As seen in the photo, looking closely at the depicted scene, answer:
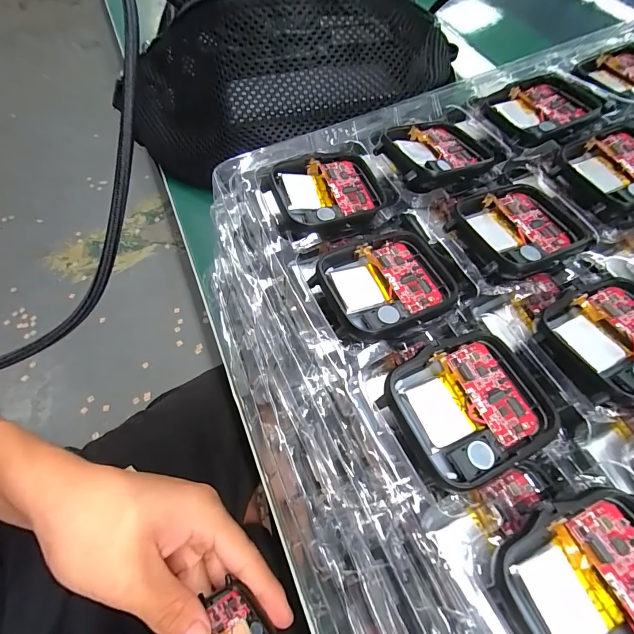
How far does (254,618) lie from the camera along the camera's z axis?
7.82 inches

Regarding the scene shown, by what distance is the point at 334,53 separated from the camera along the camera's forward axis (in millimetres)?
229

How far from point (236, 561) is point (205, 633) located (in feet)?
0.119

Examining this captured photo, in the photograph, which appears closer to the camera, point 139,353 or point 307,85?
point 307,85

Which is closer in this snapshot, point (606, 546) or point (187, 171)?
point (606, 546)

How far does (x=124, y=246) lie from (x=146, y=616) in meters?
1.120

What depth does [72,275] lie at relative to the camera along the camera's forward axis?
3.497 feet

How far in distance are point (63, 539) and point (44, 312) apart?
1071 mm

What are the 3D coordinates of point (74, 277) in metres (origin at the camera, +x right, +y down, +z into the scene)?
(-0.726, -0.117, 1.058)

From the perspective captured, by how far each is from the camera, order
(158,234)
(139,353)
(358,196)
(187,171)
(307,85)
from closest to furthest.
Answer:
1. (358,196)
2. (307,85)
3. (187,171)
4. (139,353)
5. (158,234)

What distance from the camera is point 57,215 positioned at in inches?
55.60

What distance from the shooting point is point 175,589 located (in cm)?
19.3

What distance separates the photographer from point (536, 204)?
5.60 inches

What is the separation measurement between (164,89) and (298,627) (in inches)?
23.32

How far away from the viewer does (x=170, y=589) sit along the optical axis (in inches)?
7.51

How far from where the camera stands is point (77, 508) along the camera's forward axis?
0.621ft

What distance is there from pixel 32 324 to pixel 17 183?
846mm

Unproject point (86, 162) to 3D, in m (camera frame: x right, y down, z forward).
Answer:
(-0.824, -0.553, 1.268)

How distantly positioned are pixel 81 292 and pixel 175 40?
987mm

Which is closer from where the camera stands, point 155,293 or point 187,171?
point 187,171

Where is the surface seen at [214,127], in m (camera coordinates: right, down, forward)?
(-0.073, -0.135, 0.252)

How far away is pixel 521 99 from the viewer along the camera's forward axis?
0.560ft

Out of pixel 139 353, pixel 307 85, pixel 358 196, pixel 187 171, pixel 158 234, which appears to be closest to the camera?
pixel 358 196
